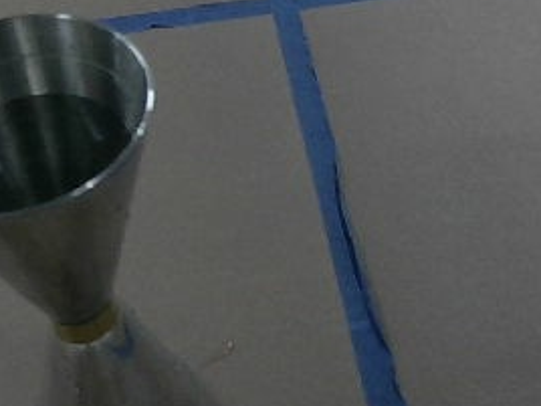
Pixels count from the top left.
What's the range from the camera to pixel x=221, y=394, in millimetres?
253
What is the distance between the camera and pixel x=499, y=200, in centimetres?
28.8
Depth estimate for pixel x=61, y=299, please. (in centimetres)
18.5
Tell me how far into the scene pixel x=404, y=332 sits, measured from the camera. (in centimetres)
26.2
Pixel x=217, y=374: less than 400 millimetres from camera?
Yes
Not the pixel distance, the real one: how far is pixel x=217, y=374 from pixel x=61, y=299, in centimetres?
8.1
